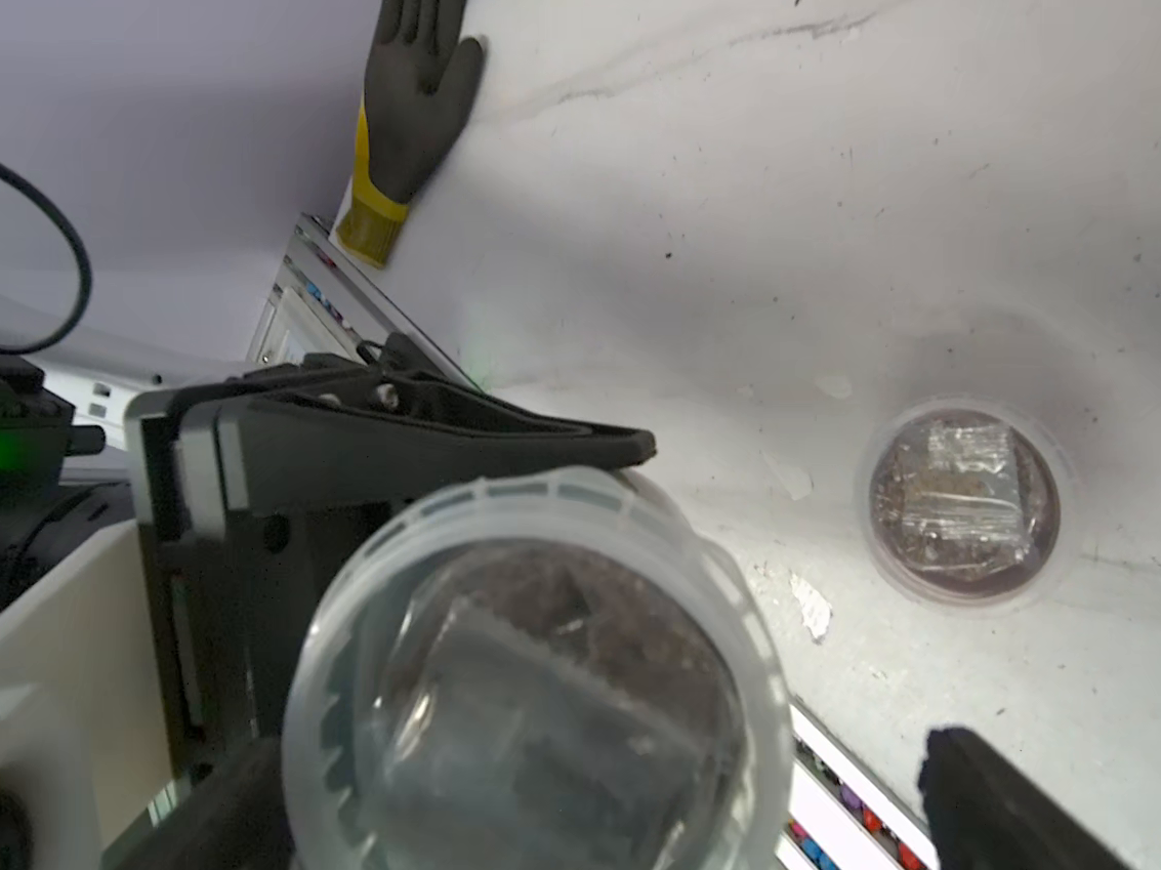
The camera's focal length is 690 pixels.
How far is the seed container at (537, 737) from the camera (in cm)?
9.5
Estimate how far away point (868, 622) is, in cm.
30.4
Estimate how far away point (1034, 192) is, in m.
0.28
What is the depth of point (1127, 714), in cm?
24.7
